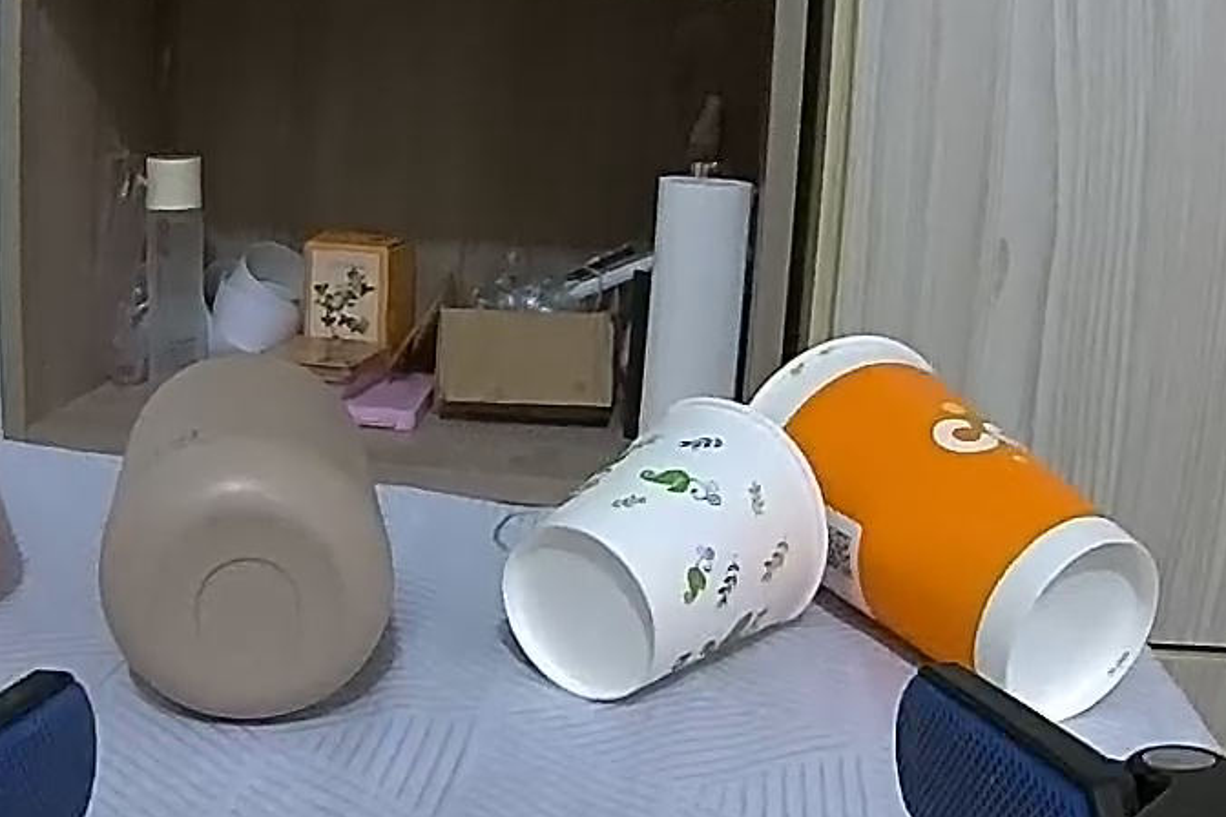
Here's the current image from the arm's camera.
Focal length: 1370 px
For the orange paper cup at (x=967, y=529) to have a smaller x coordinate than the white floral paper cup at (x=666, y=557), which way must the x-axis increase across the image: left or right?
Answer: left
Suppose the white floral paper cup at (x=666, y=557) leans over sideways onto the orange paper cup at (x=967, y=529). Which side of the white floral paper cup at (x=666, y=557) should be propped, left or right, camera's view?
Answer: right
